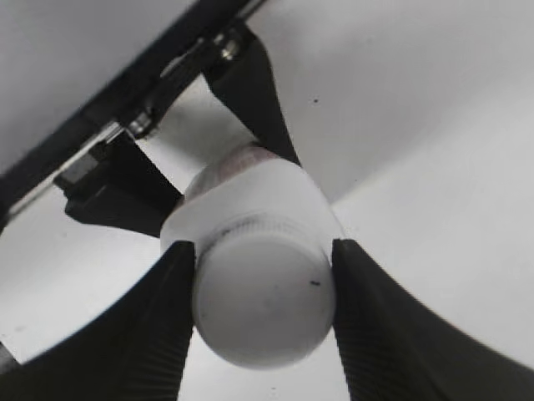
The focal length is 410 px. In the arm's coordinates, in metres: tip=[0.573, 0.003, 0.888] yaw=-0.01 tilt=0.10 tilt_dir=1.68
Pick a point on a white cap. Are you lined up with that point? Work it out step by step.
White cap: at (263, 302)
Spot straight below the gripper: (264, 271)
Offset right in the picture ~ -0.001 m
Offset up in the picture ~ -0.001 m
Picture right, in the arm's axes = (cos(yaw), sin(yaw)) = (cos(-0.01), sin(-0.01)) = (1.000, -0.010)
Picture up, in the arm's axes = (-sin(yaw), cos(yaw)) = (0.010, 1.000)
Move = offset right * picture right + offset up * picture up = -0.001 * (1.000, -0.010) + (-0.001) * (0.010, 1.000) = (-0.001, -0.001) m
Goal = tip + move = (0.573, 0.003) + (-0.001, -0.001) = (0.572, 0.002) m
Length of the move = sqrt((-0.001)**2 + (-0.001)**2) = 0.001 m
Lined up (within 0.02 m)? 0.001 < 0.02, so yes
